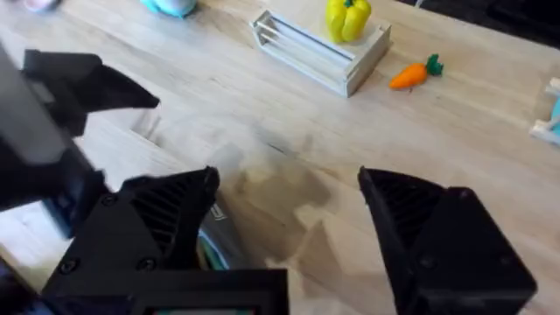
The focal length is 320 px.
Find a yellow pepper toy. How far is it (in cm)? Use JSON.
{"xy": [348, 12], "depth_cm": 41.3}
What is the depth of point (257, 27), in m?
0.512
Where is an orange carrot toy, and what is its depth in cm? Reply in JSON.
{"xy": [413, 75], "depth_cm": 46.2}
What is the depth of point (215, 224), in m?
0.420
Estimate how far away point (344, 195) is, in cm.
45.0
